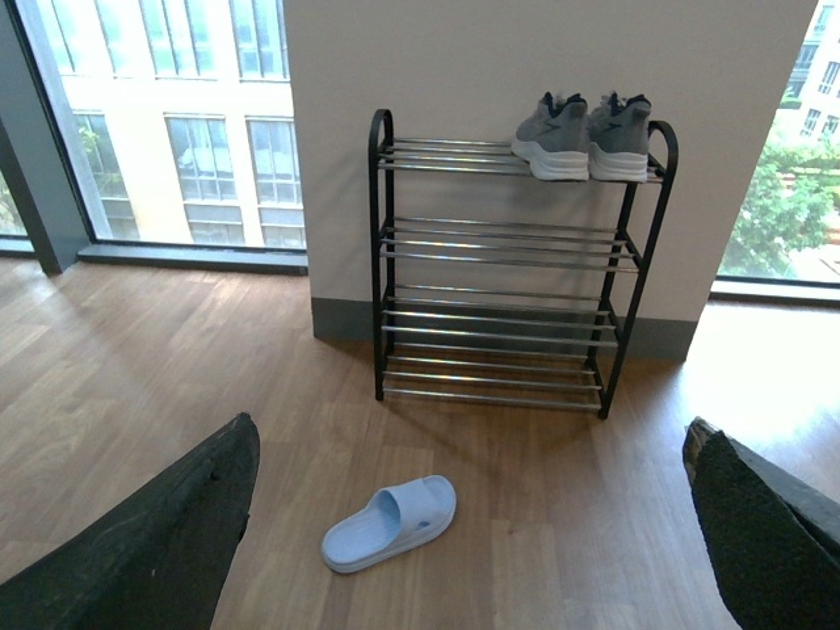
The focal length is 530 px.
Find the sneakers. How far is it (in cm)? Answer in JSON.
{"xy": [586, 135], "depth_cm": 72.9}
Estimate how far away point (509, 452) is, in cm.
93.5
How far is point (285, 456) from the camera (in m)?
0.938
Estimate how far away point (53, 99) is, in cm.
144.2
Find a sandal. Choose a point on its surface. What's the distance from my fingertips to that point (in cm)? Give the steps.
Where the fingertips would meet: pixel (465, 431), depth ≈ 10.2 cm
Sandal: pixel (391, 521), depth ≈ 79.0 cm
Ahead = object depth - fingertip depth = 79.0 - 10.2 = 68.8 cm
Right of the fingertips ≈ -5.1 cm
Down from the fingertips ≈ 28.1 cm
Straight-line distance = √(ahead² + right² + down²) = √(68.8² + (-5.1)² + 28.1²) = 74.5 cm
